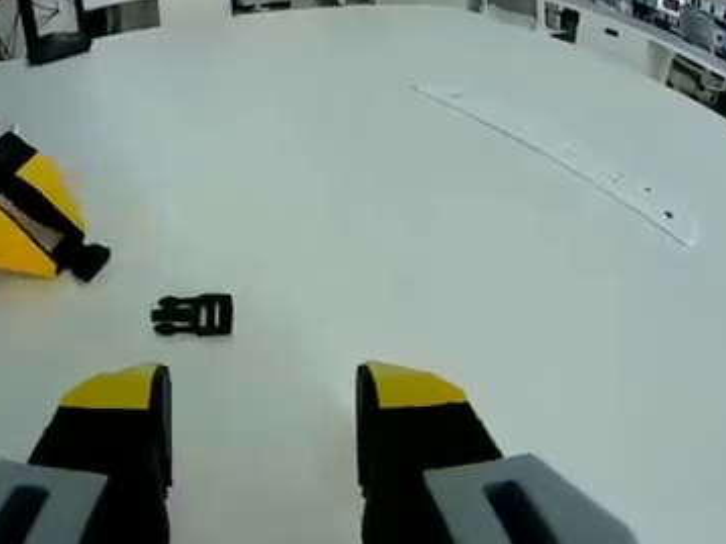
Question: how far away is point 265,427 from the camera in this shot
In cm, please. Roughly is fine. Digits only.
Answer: 14

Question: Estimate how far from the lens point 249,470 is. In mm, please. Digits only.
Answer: 128

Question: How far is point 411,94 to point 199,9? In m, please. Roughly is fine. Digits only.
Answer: 1.88

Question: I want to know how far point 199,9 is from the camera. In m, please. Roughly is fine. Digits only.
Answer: 1.70

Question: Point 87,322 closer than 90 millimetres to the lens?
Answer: no

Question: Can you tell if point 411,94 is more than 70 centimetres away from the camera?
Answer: no

